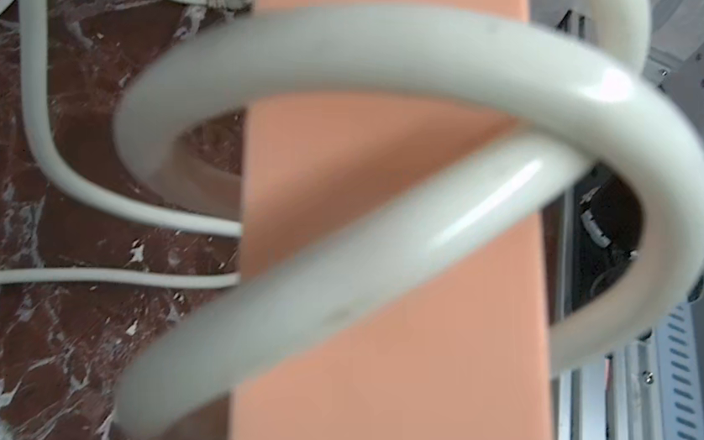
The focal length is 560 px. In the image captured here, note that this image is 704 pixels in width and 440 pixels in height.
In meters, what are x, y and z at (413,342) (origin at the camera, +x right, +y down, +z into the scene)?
(0.006, 0.011, 0.056)

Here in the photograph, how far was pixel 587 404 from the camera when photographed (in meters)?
0.42

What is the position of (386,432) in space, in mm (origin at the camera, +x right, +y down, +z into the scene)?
(4, 19, 55)

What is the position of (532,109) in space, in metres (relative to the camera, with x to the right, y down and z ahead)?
(0.017, -0.010, 0.051)

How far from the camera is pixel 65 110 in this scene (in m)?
0.44

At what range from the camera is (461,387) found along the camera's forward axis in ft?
0.18

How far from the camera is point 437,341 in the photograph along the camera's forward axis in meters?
0.06

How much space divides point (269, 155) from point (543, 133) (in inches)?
1.11

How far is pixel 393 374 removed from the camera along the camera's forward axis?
55 mm

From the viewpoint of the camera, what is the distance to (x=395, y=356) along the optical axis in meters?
0.06

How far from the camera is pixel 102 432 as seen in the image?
0.34 metres

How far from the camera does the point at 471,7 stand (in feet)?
0.20

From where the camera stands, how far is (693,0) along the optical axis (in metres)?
0.65
